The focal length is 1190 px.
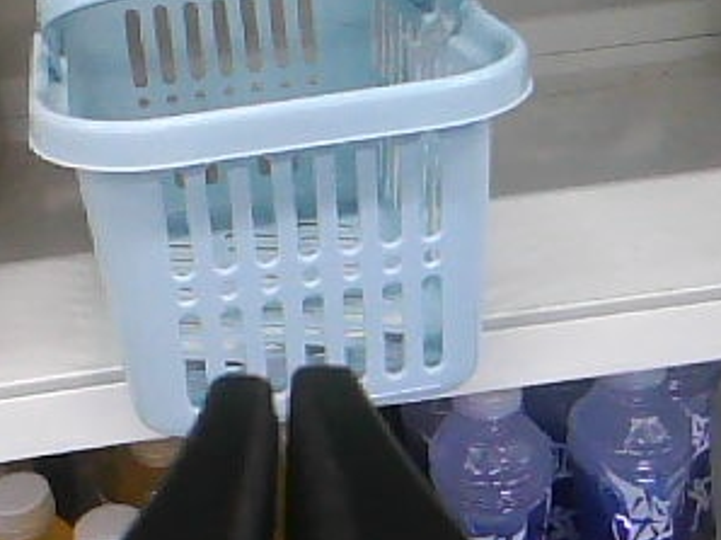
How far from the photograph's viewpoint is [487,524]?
718 mm

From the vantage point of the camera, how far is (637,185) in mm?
717

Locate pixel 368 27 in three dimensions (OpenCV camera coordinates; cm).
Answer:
(0.5, -13.6, 66.6)

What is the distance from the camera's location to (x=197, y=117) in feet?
1.376

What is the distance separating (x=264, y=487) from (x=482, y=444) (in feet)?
2.041

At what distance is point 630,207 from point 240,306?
0.298 m

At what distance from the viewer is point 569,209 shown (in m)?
0.692

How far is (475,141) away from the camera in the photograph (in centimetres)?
46.5

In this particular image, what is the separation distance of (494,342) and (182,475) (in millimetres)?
494

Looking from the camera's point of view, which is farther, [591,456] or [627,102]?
[627,102]

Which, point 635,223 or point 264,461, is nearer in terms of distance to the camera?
point 264,461

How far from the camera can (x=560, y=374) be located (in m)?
0.594

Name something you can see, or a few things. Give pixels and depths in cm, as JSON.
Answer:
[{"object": "basket", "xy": [281, 207], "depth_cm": 45.6}]

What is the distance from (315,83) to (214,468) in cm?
60.5

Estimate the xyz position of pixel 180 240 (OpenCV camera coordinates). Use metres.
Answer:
(-0.069, -0.011, 0.456)

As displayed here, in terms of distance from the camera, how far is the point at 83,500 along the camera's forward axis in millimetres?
730

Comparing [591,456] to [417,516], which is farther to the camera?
[591,456]

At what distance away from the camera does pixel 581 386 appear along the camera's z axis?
2.444 feet
